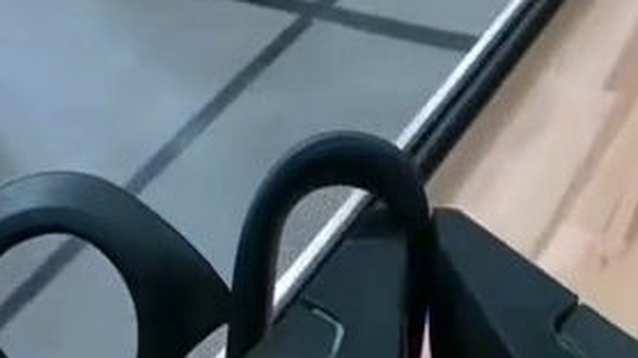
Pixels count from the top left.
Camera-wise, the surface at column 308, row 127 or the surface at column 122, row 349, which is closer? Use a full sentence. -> Looking at the surface at column 308, row 127 and the surface at column 122, row 349, what sits nearer the lens is the surface at column 122, row 349.
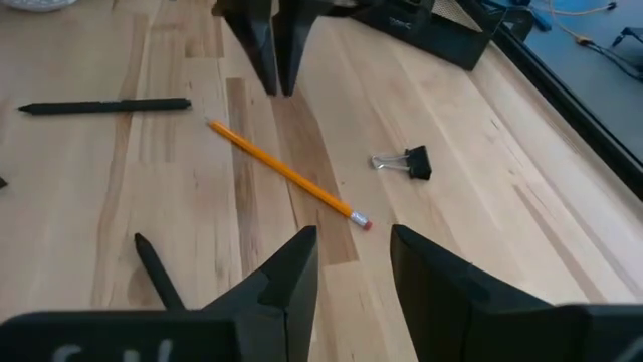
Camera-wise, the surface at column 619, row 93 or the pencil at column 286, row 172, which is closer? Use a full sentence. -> Looking at the surface at column 619, row 93 and the pencil at column 286, row 172, what sits nearer the lens is the pencil at column 286, row 172.
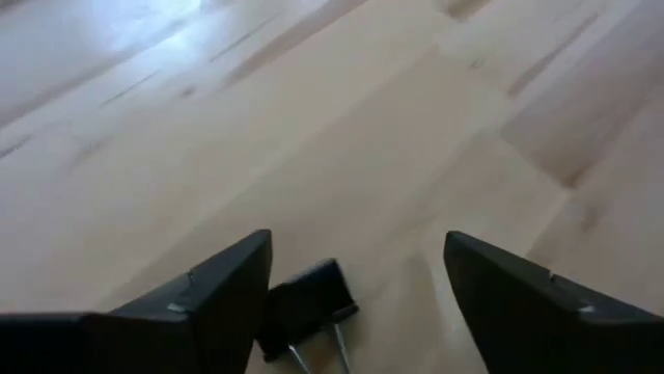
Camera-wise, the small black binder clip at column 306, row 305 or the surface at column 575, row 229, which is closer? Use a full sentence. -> Looking at the small black binder clip at column 306, row 305 and the surface at column 575, row 229, what sits nearer the lens is the small black binder clip at column 306, row 305.
